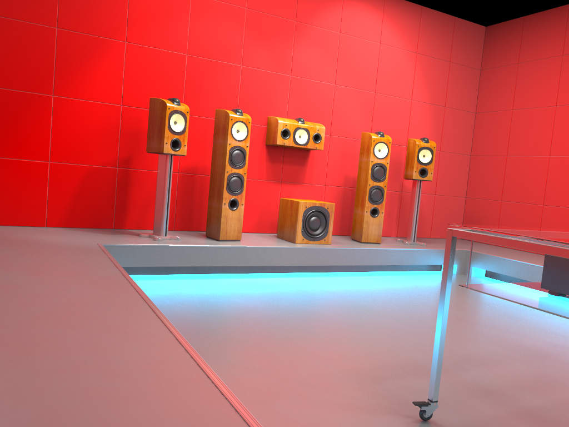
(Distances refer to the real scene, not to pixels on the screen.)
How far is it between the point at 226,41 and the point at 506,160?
10.8 feet

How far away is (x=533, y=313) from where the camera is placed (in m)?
3.47

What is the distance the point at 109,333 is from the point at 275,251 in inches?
91.8

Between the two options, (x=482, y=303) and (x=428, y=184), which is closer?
(x=482, y=303)

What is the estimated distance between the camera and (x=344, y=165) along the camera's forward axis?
5018 mm

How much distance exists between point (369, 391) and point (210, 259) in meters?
1.93

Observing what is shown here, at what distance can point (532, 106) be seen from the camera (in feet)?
17.0

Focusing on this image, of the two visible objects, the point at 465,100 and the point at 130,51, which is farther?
the point at 465,100

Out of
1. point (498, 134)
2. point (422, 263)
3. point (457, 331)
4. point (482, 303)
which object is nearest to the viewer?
point (457, 331)

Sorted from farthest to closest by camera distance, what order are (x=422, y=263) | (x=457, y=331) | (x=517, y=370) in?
(x=422, y=263), (x=457, y=331), (x=517, y=370)

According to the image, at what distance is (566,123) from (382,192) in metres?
1.99

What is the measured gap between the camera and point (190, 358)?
1426mm

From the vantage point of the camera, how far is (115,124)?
155 inches

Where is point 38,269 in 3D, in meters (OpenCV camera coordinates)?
(-1.18, 0.27, 2.36)

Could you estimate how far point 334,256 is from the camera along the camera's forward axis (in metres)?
4.12

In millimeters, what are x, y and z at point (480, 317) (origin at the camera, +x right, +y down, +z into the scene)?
(1287, 681, 3237)

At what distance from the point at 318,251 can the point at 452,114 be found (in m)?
2.71

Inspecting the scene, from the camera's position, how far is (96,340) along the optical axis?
59.2 inches

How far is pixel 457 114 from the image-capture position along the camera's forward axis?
5.67 m

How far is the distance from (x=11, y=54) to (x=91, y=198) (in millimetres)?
1173

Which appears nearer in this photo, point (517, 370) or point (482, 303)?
point (517, 370)

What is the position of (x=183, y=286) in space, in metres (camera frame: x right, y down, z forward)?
(-0.69, 0.49, 3.34)

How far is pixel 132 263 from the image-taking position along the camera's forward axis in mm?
3346
